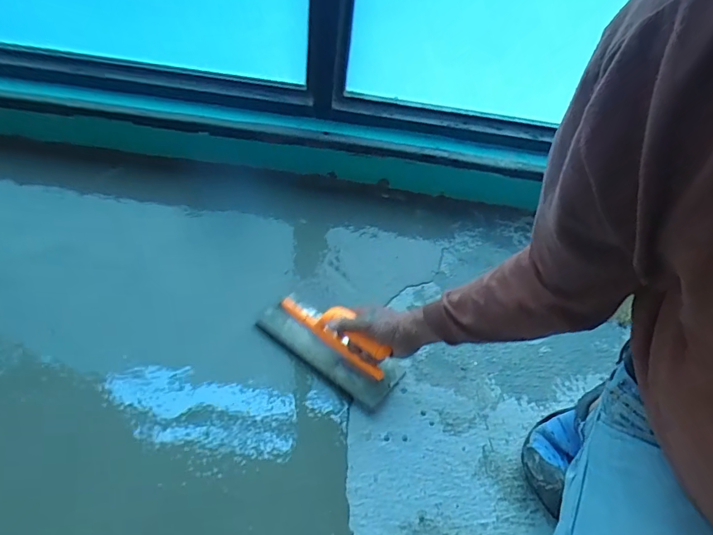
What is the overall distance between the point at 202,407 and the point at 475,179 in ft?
2.530

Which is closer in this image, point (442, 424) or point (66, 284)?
point (442, 424)

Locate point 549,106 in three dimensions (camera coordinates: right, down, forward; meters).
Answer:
(0.666, -0.552, 1.532)

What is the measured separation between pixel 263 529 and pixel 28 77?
3.493 ft

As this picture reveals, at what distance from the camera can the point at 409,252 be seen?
102.2 cm

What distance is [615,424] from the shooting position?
45.2cm

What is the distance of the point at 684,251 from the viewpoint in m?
0.247

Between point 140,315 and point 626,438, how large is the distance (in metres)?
1.310

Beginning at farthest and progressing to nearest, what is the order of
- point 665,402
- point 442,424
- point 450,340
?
point 442,424 → point 450,340 → point 665,402

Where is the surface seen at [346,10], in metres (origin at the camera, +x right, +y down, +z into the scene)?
(-0.027, -0.676, 1.171)

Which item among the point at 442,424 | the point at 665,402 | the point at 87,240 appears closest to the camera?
the point at 665,402

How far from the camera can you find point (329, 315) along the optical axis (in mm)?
725

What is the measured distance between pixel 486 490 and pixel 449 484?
0.180ft

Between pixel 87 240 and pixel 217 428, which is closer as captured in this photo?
pixel 217 428

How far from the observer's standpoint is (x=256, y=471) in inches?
25.34

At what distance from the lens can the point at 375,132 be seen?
3.325 ft

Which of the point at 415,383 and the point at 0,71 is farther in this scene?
the point at 0,71

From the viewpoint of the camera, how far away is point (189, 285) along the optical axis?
1.296 m

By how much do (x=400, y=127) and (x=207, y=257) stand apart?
62.4cm

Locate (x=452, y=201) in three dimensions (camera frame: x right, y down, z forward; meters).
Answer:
(0.233, -0.159, 1.078)

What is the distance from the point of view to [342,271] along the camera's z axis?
3.134 feet

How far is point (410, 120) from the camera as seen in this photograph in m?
1.044

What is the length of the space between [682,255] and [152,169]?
111.3cm
